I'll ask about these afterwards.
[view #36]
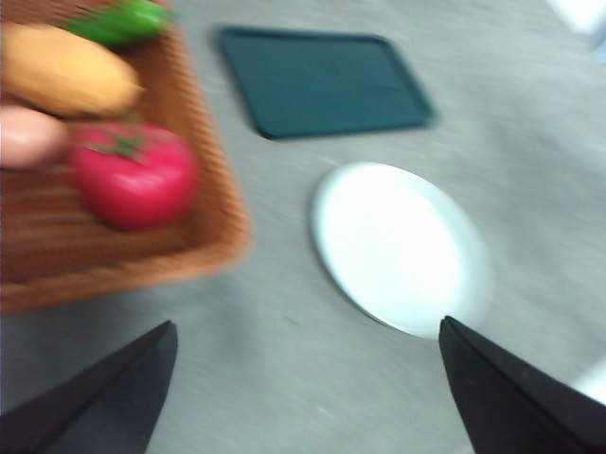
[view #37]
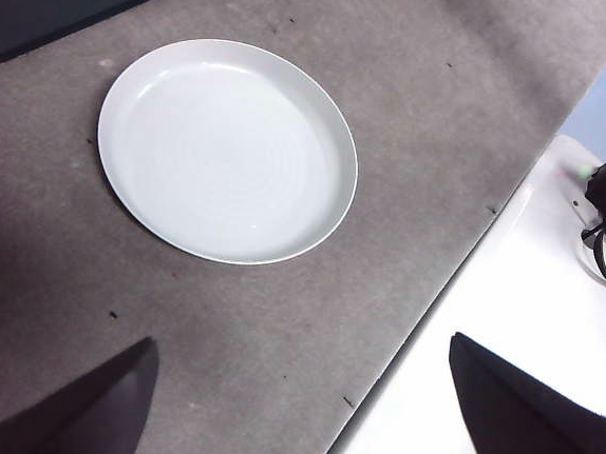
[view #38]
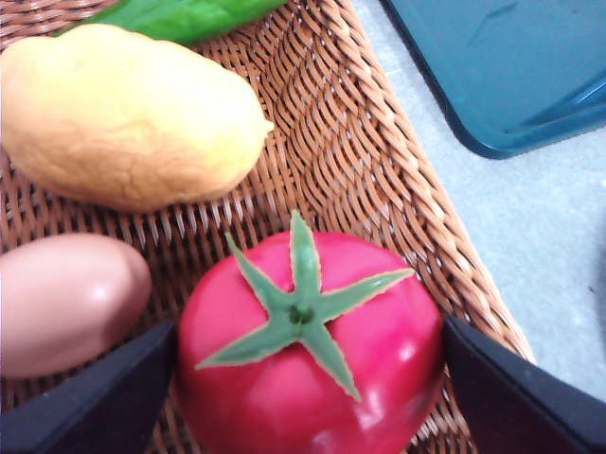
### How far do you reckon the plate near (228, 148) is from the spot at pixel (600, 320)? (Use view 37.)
35.1 centimeters

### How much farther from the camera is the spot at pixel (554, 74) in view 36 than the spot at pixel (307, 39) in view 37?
34.1 centimeters

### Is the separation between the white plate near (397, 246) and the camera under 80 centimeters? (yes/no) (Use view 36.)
yes

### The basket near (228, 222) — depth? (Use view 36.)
31.7 centimeters

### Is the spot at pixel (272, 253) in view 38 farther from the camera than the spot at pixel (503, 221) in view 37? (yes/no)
no

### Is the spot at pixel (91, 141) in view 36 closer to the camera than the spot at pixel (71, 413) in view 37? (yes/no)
no

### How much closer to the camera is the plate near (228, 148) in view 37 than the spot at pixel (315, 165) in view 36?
9.9 centimeters

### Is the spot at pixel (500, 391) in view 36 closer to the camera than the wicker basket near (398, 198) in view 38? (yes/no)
yes

